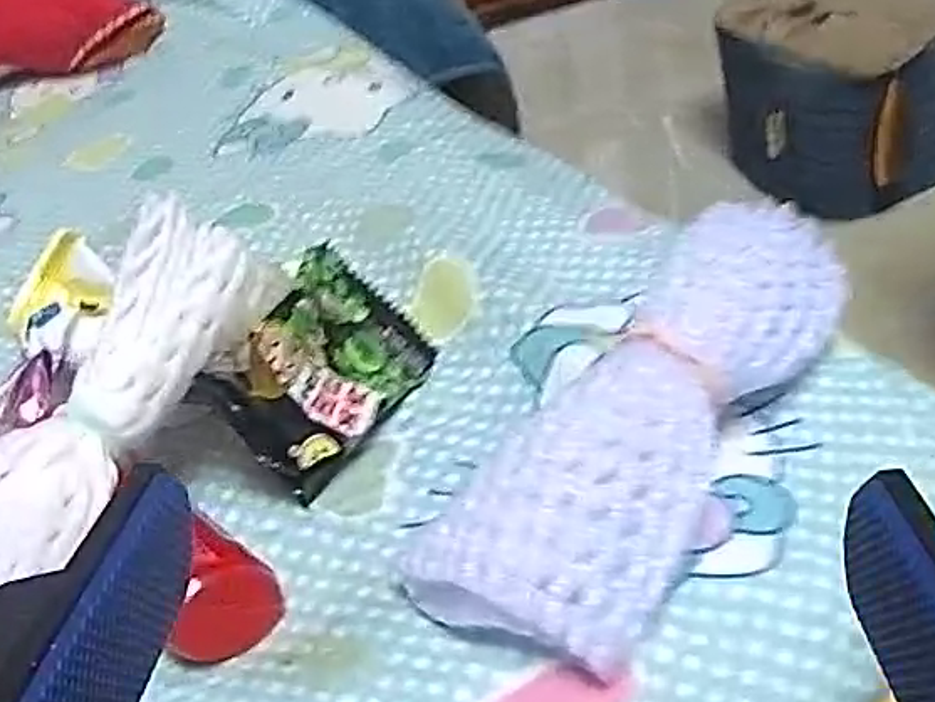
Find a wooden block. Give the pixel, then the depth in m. Can't see any wooden block
open gripper how much for the green-black packet? 0.045 m
